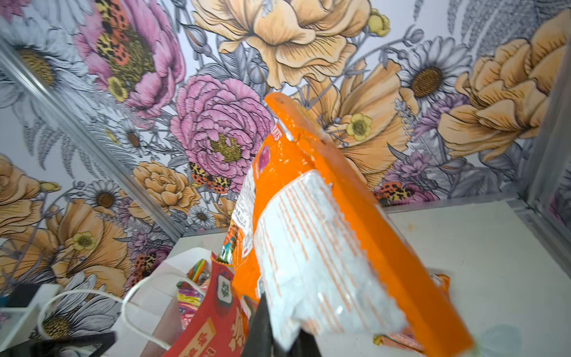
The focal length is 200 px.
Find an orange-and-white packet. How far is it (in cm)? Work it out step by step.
Position in the image: (322, 250)
Endpoints: (266, 297), (383, 212)
Size in pixels = √((383 - 266)² + (297 - 212)²) = 145 px
Real size ≈ 5.2 cm
Depth = focal length · real size / size in pixels = 200 · 5.2 / 145 = 7.2 cm
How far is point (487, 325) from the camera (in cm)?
33.4
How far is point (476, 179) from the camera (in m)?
0.498
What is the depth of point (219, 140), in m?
0.600
